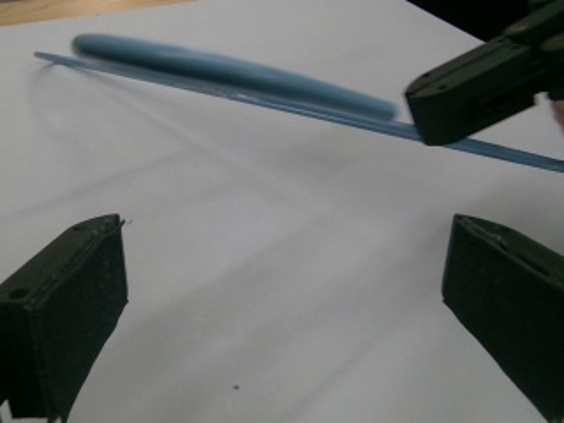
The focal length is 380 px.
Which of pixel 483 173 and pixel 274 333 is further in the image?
pixel 483 173

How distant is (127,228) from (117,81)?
0.14 meters

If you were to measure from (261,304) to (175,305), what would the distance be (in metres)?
0.04

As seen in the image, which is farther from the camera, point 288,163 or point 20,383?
point 288,163

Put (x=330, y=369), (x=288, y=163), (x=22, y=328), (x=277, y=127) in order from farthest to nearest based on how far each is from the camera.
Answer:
(x=277, y=127)
(x=288, y=163)
(x=330, y=369)
(x=22, y=328)

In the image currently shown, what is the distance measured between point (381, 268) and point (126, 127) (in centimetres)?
18.3

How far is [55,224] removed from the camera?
0.19 metres

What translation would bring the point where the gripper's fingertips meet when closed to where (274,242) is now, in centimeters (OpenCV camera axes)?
(-0.3, 1.0, 9.9)

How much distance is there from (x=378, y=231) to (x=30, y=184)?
201mm

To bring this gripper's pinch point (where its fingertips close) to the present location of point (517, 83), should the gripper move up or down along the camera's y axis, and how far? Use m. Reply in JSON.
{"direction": "up", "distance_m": 0.051}

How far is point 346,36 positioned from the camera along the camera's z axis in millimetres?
412

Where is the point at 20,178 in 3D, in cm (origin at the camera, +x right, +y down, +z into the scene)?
(-14.6, -1.8, 20.0)

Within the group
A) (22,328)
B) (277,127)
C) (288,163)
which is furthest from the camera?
(277,127)

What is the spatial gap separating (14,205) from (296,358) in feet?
0.54

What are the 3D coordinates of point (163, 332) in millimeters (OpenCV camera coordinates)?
(-53, 54, 165)

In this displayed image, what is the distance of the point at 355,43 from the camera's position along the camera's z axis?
1.329ft

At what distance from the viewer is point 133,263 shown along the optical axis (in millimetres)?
184

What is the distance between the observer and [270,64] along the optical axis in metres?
0.34

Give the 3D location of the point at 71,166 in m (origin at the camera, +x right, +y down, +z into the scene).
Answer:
(-0.124, -0.026, 0.214)

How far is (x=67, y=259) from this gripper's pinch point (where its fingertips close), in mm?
60

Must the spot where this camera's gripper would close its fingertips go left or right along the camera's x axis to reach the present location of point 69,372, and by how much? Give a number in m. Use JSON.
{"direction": "left", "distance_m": 0.037}

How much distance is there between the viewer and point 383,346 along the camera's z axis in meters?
0.19

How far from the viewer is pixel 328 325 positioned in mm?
187

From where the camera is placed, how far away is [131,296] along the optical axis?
17.2cm

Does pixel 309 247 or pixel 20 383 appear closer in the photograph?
pixel 20 383

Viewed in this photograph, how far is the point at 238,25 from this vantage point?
380 millimetres
